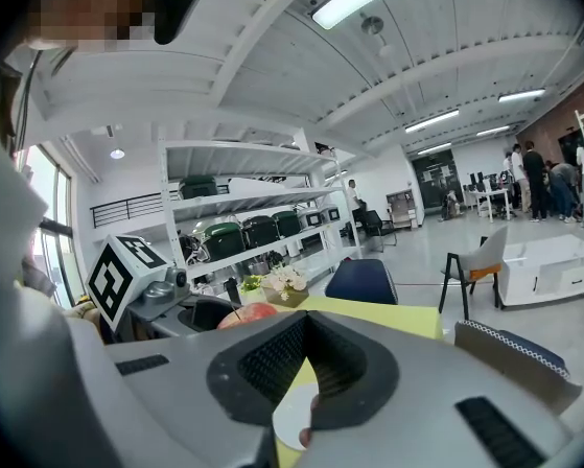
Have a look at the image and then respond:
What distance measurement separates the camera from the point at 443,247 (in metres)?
2.238

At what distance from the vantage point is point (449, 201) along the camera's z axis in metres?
3.566

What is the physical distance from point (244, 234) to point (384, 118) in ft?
12.363

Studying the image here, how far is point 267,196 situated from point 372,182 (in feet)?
15.635

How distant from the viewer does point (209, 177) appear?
117.4 cm

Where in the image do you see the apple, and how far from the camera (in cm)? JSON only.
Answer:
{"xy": [244, 313], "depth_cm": 14.3}

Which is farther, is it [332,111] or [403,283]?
[332,111]

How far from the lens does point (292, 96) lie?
1.875 meters

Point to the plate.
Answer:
(289, 427)

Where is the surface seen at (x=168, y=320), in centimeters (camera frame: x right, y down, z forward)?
(-10.8, 7.4, 10.9)

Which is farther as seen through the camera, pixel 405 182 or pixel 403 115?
pixel 405 182

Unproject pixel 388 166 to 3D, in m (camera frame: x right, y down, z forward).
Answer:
(3.124, -2.241, 4.389)

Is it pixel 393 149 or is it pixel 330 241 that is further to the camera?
pixel 393 149

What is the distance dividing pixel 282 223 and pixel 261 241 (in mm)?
304

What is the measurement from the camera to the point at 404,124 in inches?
114.10

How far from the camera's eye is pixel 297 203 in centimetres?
227.4

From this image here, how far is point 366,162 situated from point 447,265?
196.37 inches

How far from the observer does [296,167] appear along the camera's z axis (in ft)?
6.753

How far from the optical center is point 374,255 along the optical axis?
316.5cm
